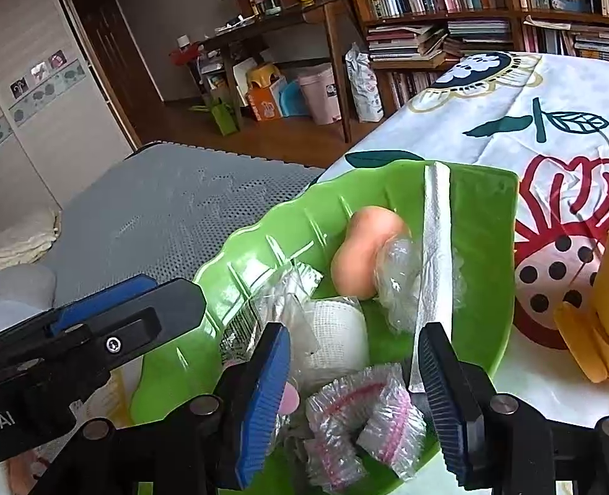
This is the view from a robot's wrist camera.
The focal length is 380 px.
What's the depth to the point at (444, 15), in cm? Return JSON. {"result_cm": 136.1}
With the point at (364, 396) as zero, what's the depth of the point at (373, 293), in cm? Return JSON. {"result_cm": 6.4}
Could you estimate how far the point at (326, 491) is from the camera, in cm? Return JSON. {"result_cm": 11.8}
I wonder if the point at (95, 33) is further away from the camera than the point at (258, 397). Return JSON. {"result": true}
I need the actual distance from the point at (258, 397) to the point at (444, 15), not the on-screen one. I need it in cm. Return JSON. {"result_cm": 175.4}
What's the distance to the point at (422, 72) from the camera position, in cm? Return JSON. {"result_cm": 168.1}
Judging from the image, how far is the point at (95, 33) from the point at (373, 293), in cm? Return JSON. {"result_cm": 518.7}
